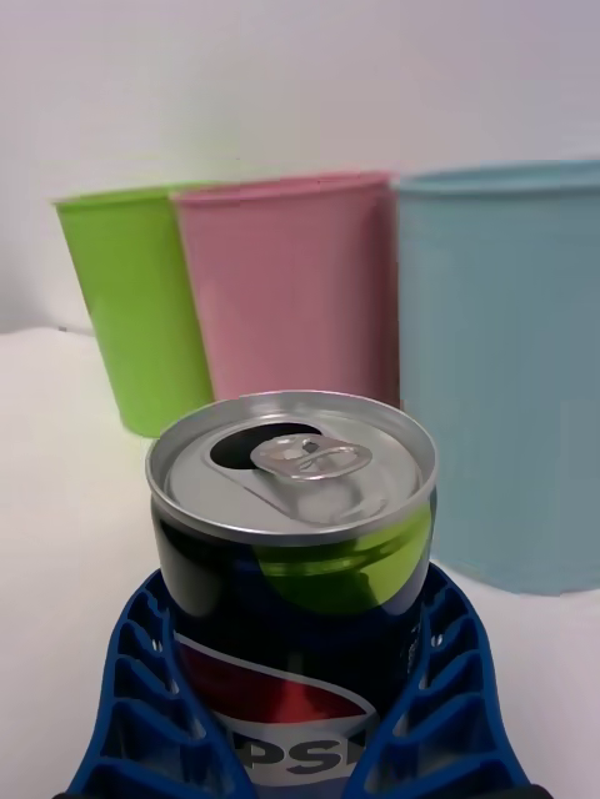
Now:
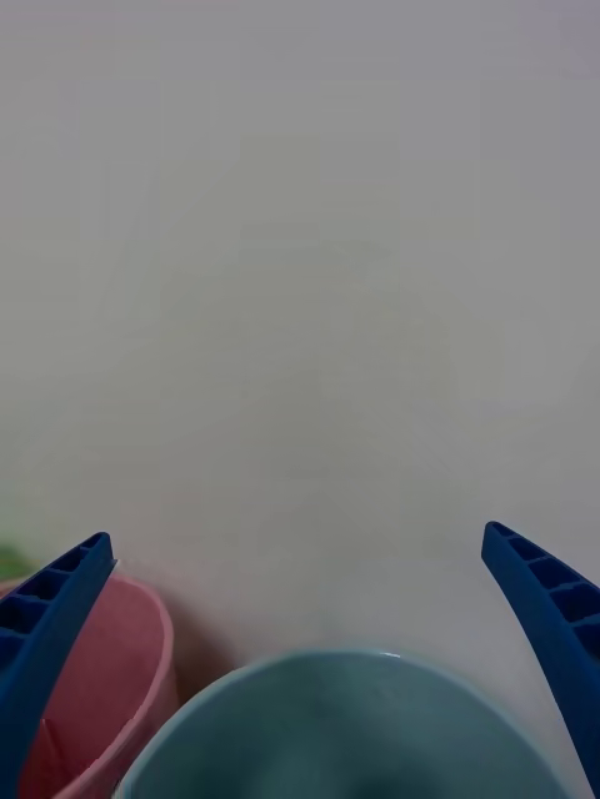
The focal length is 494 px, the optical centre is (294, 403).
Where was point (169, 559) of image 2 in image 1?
[384, 159]
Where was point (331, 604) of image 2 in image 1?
[522, 155]
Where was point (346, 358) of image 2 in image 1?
out of view
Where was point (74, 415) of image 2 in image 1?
[321, 40]
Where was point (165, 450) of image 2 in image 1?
[399, 47]
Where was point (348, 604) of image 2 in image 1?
[536, 150]
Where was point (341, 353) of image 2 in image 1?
out of view
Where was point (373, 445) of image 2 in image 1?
out of view
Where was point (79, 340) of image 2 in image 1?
out of view
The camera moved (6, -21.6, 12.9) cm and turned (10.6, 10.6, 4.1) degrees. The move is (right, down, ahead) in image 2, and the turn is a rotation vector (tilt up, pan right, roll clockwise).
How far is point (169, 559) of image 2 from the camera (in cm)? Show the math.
Match in image 1: (384, 159)
Lens distortion: small
With the camera's turn undone = (384, 159) rotated by (-10.6, -10.6, -4.1) degrees = (275, 265)
Disparity in y = 265 − 559 = -294 px
Pixels from centre = 265 − 403 = -138 px
Depth = (focal length × move down − pixels from centre × move ahead) ÷ disparity = (494 × (-21.6) − (-138) × 12.9) ÷ (-294) = (-10670.4 − (-1780.2)) ÷ (-294) = -8890.2 ÷ (-294) = 30.2 cm
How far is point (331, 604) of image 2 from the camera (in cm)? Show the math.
Match in image 1: (522, 155)
Lens distortion: small
With the camera's turn undone = (522, 155) rotated by (-10.6, -10.6, -4.1) degrees = (395, 261)
Disparity in y = 261 − 604 = -343 px
Pixels from centre = 261 − 403 = -142 px
Depth = (focal length × move down − pixels from centre × move ahead) ÷ disparity = (494 × (-21.6) − (-142) × 12.9) ÷ (-343) = (-10670.4 − (-1831.8)) ÷ (-343) = -8838.6 ÷ (-343) = 25.8 cm
